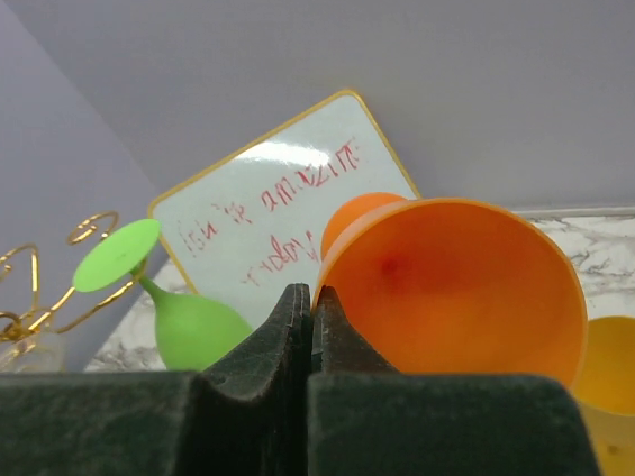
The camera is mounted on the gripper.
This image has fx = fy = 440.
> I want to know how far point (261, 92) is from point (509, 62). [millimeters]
368mm
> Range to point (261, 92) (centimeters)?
70.2cm
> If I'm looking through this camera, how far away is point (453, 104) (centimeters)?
59.5cm
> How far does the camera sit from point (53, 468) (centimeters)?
3.0cm
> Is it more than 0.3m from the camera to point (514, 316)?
no
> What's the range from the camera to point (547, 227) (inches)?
25.0in
